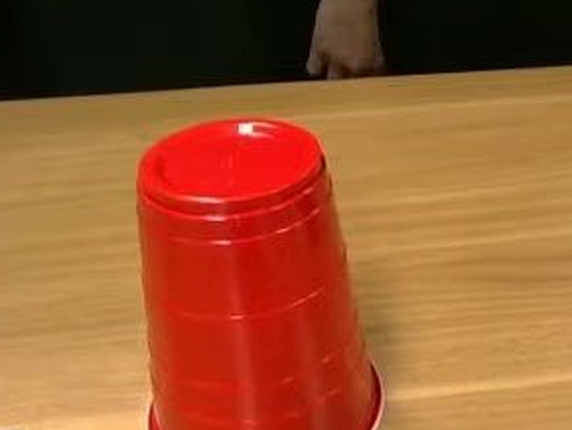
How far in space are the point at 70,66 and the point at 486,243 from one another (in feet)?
1.464

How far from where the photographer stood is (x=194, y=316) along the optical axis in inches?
10.14

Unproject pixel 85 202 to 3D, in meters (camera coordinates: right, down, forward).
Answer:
(-0.117, -0.008, 0.480)

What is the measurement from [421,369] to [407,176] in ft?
0.568

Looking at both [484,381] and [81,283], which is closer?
[484,381]

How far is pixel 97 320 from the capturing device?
37.9 cm

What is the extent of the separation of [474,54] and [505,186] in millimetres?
248

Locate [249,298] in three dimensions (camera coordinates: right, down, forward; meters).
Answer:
(-0.011, 0.027, 0.252)

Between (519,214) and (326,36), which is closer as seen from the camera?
(519,214)

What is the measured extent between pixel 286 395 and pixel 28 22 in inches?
20.51

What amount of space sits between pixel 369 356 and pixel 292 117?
0.260 metres

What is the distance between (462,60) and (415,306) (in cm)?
36.8

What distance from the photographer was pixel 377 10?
2.203ft

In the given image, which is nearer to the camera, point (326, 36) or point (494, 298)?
point (494, 298)

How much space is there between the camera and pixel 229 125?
0.285 metres

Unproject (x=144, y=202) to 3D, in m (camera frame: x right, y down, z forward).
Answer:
(-0.044, -0.004, 0.254)

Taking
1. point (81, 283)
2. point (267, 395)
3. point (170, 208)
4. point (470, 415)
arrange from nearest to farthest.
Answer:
1. point (170, 208)
2. point (267, 395)
3. point (470, 415)
4. point (81, 283)

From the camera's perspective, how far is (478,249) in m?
0.399

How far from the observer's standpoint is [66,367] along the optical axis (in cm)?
35.2

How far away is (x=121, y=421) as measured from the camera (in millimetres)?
321

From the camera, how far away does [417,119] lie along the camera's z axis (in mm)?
542

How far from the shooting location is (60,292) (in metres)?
0.402

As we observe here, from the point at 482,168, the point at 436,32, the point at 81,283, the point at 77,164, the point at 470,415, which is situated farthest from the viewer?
the point at 436,32
